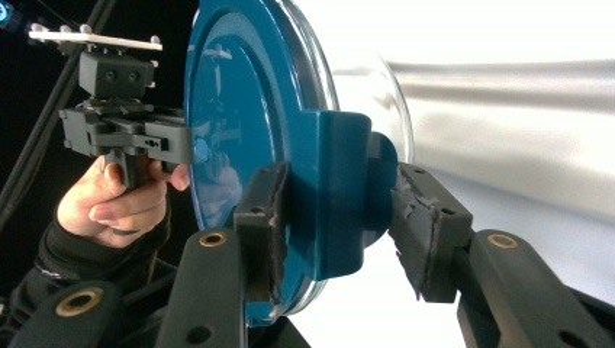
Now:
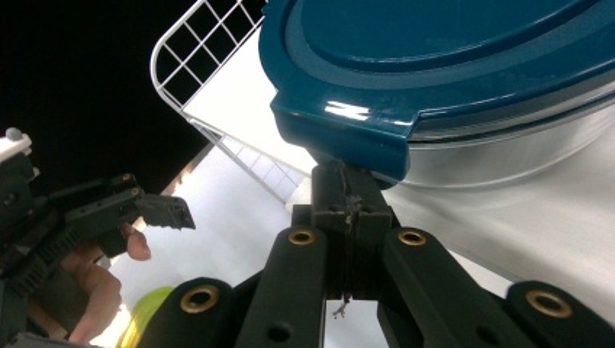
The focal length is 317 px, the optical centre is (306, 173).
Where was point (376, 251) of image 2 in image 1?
on the gripper
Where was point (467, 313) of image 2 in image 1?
on the gripper
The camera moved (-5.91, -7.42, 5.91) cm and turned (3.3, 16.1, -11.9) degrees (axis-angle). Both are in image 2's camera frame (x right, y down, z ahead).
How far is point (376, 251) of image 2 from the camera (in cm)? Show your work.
Same point in image 1: it moves with the camera, so can't triangulate
Depth by eye ≈ 8.0 cm
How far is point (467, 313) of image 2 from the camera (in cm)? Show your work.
Same point in image 1: it moves with the camera, so can't triangulate
Depth by eye ≈ 5.0 cm
